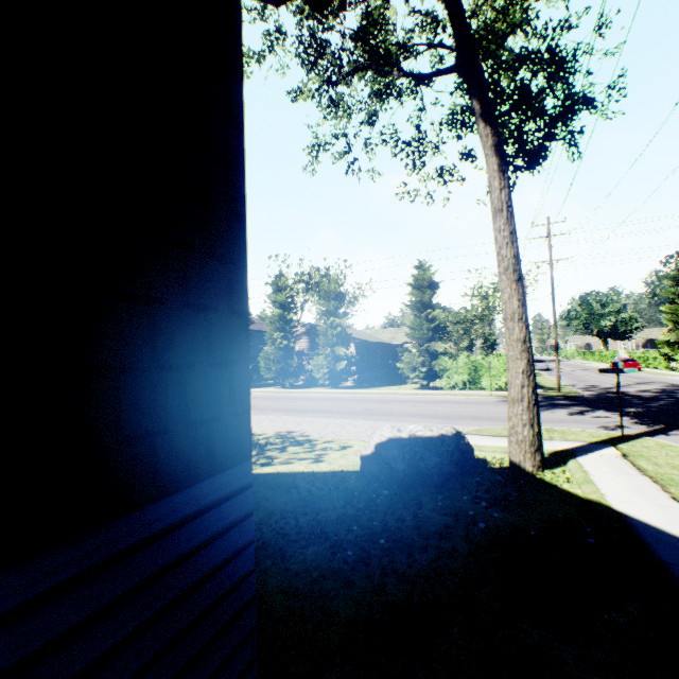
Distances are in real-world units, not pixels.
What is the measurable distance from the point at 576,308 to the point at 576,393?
181 ft

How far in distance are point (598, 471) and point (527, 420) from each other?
190 centimetres

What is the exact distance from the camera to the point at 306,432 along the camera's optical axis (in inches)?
545

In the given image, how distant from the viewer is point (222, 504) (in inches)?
71.5

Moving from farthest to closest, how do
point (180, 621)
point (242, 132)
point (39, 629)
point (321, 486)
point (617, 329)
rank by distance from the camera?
point (617, 329), point (321, 486), point (242, 132), point (180, 621), point (39, 629)

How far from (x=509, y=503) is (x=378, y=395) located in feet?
59.4

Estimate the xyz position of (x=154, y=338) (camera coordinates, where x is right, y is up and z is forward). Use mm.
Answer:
(-819, 2, 1502)

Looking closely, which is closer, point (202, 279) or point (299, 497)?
point (202, 279)

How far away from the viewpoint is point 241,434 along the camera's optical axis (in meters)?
1.98

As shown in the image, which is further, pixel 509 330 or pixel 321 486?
pixel 509 330

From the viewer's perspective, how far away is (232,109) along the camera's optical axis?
206 centimetres

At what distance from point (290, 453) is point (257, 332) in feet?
143

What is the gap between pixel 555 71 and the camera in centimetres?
922

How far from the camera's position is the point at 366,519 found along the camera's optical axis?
250 inches

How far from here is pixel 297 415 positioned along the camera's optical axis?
703 inches

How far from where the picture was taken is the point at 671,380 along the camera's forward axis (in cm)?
2859

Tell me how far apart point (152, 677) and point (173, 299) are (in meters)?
1.61

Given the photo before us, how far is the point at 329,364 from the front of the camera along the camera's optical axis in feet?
98.9

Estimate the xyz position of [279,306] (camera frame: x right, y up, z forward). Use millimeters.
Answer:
(-5981, 3335, 33875)

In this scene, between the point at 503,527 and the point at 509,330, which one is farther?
the point at 509,330

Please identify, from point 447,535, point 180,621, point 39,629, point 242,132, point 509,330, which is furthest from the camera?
point 509,330

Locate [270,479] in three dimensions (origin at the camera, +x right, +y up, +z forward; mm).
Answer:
(-1796, -3605, 8773)

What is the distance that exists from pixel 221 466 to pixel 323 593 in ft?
12.7
